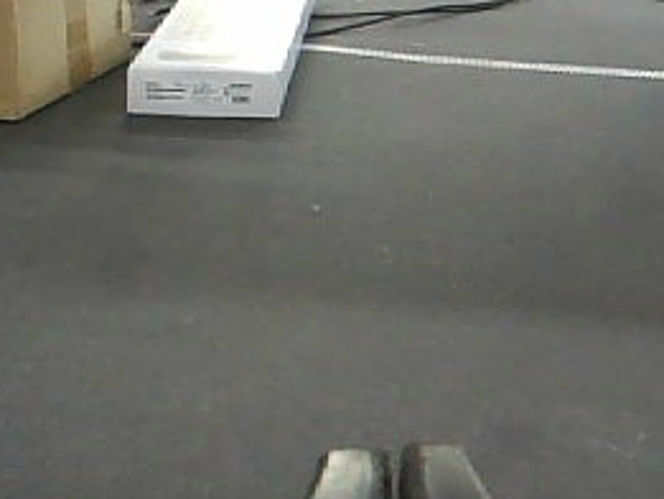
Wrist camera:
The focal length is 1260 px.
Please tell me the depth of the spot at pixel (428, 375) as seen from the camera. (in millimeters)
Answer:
707 millimeters.
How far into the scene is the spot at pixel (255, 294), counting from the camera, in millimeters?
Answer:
804 millimeters.
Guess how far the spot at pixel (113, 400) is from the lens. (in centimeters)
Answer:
67.6 centimeters.
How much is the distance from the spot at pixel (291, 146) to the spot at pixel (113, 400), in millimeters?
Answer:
444 millimeters.
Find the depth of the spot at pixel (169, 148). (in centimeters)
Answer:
107.2 centimeters.
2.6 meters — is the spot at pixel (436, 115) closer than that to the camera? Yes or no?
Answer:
Yes.
